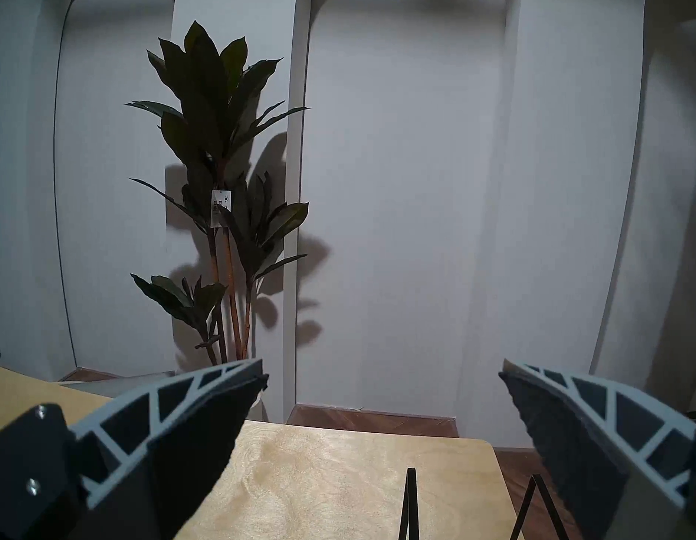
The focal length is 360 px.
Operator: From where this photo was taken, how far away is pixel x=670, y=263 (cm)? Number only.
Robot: 138.2
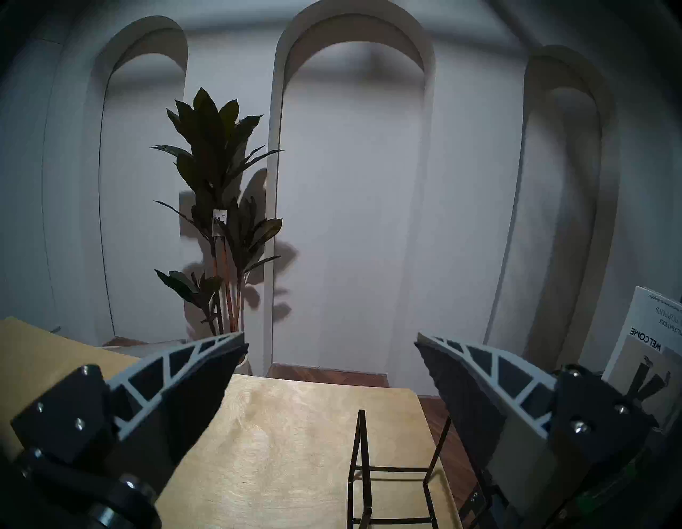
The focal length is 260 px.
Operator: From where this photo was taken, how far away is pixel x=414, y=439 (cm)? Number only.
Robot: 39.5
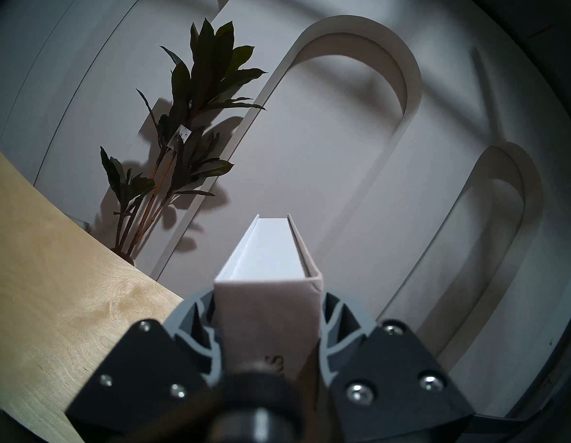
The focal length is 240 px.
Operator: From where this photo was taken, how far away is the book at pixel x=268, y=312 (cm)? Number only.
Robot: 8.0
